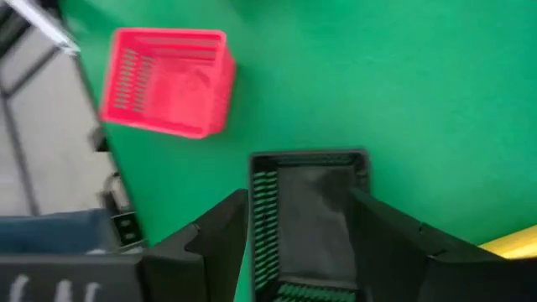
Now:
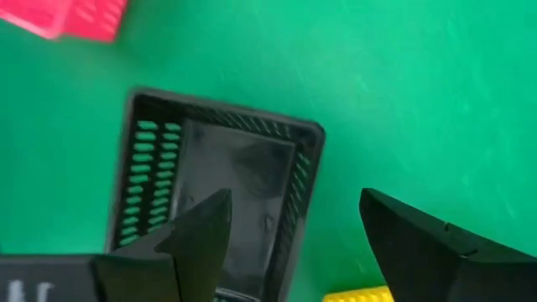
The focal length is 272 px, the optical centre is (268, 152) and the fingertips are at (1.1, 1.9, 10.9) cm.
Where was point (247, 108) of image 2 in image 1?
[319, 149]
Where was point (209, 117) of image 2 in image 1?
[292, 162]
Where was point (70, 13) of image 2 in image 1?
[210, 124]
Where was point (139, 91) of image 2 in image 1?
[255, 154]
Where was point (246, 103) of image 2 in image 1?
[313, 148]
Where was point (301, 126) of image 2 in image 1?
[352, 151]
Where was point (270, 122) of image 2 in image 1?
[332, 155]
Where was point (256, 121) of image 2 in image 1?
[325, 155]
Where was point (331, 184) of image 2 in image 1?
[385, 187]
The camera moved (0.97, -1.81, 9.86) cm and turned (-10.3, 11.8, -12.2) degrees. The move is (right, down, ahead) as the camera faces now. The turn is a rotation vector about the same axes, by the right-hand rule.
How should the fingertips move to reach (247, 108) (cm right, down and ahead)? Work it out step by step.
Same point in image 1: (319, 149)
Lens distortion: small
With the camera's turn undone = (319, 149) rotated by (10.3, -11.8, 12.2) degrees = (268, 105)
Disparity in x = 268 - 247 = 21 px
Pixels from centre = 268 - 268 = 0 px
Depth = (focal length · move right - pixels from centre · move ahead) / disparity = (272 · 0.97 - 0 · 9.86) / 21 = (263.84 - 0) / 21 = 263.84 / 21 = 12.6 cm
Right of the camera = (x - centre x) · depth / focal length = (247 - 268) · 12.6 / 272 = -1.0 cm
Down from the camera = (y - centre y) · depth / focal length = (108 - 152) · 12.6 / 272 = -2.0 cm
From the fingertips = (right, down, depth) - fingertips = (-1.0, -2.0, 12.6) - (1.1, 1.9, 10.9) = (-2.1, -3.9, 1.7) cm
Would the fingertips close on that exact spot? no
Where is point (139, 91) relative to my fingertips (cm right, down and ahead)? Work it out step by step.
Same point in image 1: (255, 154)
Lens distortion: small
With the camera's turn undone = (255, 154) rotated by (10.3, -11.8, 12.2) degrees = (202, 95)
Disparity in x = 202 - 139 = 63 px
Pixels from centre = 202 - 268 = -66 px
Depth = (focal length · move right - pixels from centre · move ahead) / disparity = (272 · 0.97 - (-66) · 9.86) / 63 = (263.84 - (-650.76)) / 63 = 914.6 / 63 = 14.5 cm
Right of the camera = (x - centre x) · depth / focal length = (139 - 268) · 14.5 / 272 = -6.9 cm
Down from the camera = (y - centre y) · depth / focal length = (91 - 152) · 14.5 / 272 = -3.3 cm
From the fingertips = (right, down, depth) - fingertips = (-6.9, -3.3, 14.5) - (1.1, 1.9, 10.9) = (-8.0, -5.2, 3.6) cm
Would the fingertips close on that exact spot? no
